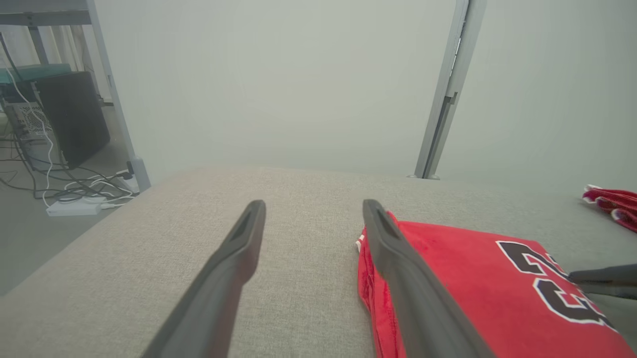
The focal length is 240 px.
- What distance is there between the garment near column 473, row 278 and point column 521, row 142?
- About 74.0 cm apart.
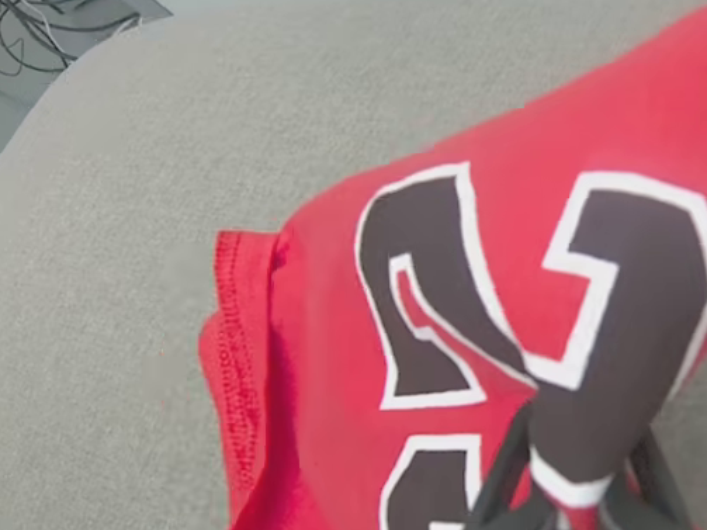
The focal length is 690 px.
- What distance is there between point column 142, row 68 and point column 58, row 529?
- About 29.4 cm apart.
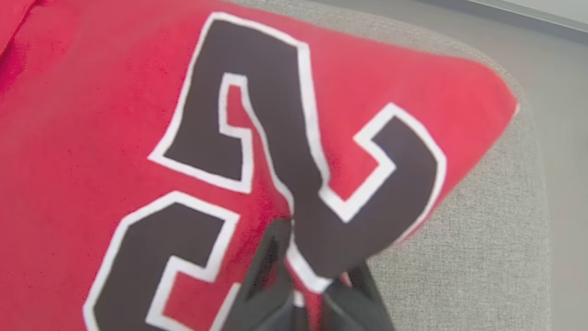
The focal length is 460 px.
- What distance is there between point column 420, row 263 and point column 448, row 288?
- About 2.2 cm apart.
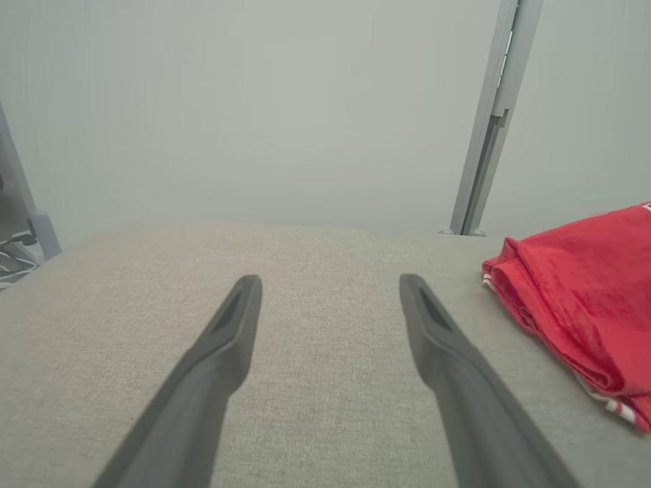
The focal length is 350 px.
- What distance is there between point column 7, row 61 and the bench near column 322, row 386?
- About 84.6 cm apart.
